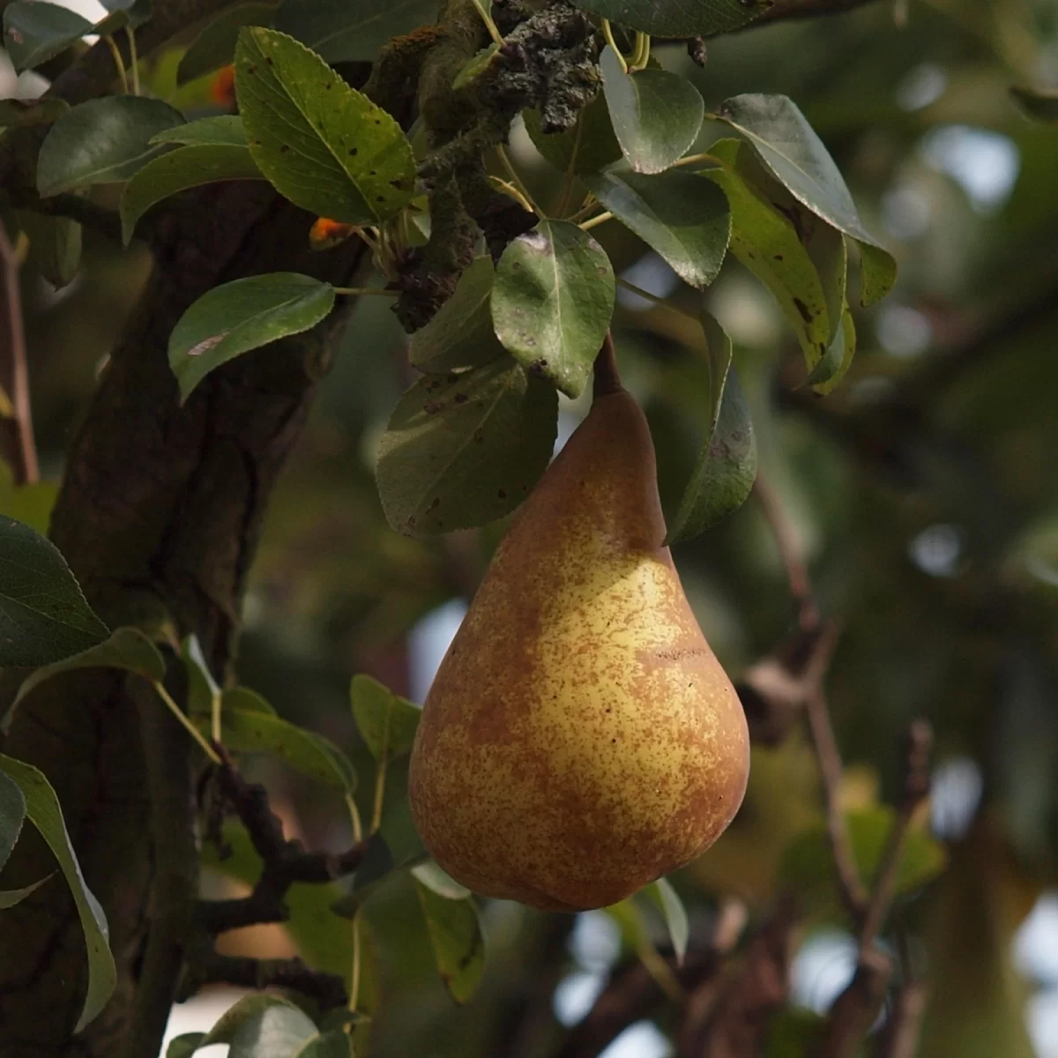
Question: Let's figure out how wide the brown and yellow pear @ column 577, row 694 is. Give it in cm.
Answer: 6.3 centimeters

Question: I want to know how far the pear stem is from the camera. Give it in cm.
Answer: 53.3 centimeters

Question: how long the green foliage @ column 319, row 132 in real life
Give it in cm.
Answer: 4.9 centimeters

